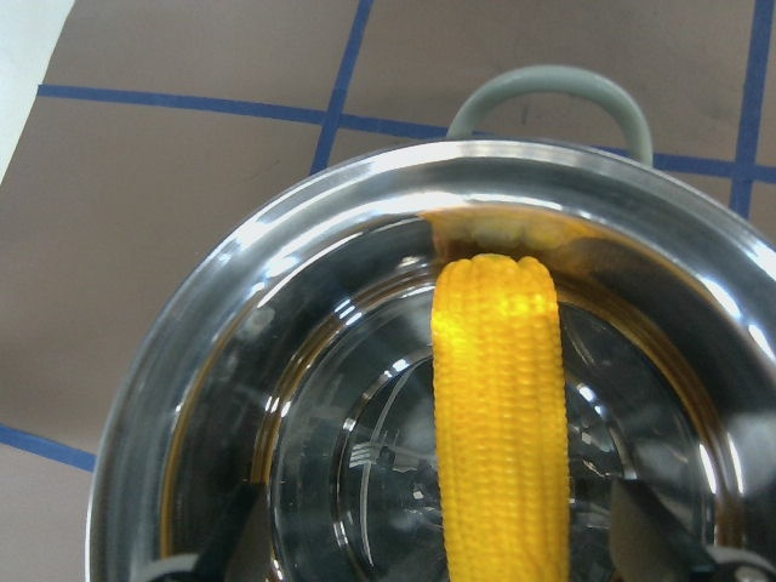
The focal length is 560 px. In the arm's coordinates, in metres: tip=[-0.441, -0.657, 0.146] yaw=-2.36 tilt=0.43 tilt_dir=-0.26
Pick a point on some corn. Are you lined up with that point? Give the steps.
Corn: at (500, 400)
Where the gripper would land: (455, 482)
Offset right in the image ≈ 0.018 m
Offset up in the image ≈ 0.028 m
Image right, in the arm's axes = (cos(yaw), sin(yaw)) = (cos(-2.36), sin(-2.36)) = (-0.710, -0.704)
Image up, in the arm's axes = (-sin(yaw), cos(yaw)) = (0.704, -0.710)
Move = offset right · image right + offset up · image up = 0.018 · (-0.710, -0.704) + 0.028 · (0.704, -0.710) = (0.007, -0.033) m
Target = tip + move = (-0.441, -0.657) + (0.007, -0.033) = (-0.434, -0.690) m
Distance to move = √(0.007² + (-0.033)²) = 0.034 m
Lined up (within 0.02 m)? 0.034 ≥ 0.02, so no
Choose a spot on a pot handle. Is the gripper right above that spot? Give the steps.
Pot handle: at (583, 84)
Where the gripper would land: (455, 482)
Offset right in the image ≈ 0.055 m
Offset up in the image ≈ 0.135 m
Image right, in the arm's axes = (cos(yaw), sin(yaw)) = (cos(-2.36), sin(-2.36)) = (-0.710, -0.704)
Image up, in the arm's axes = (-sin(yaw), cos(yaw)) = (0.704, -0.710)
Move = offset right · image right + offset up · image up = 0.055 · (-0.710, -0.704) + 0.135 · (0.704, -0.710) = (0.056, -0.135) m
Target = tip + move = (-0.441, -0.657) + (0.056, -0.135) = (-0.385, -0.792) m
Distance to move = √(0.056² + (-0.135)²) = 0.146 m
Lined up (within 0.02 m)? 0.146 ≥ 0.02, so no
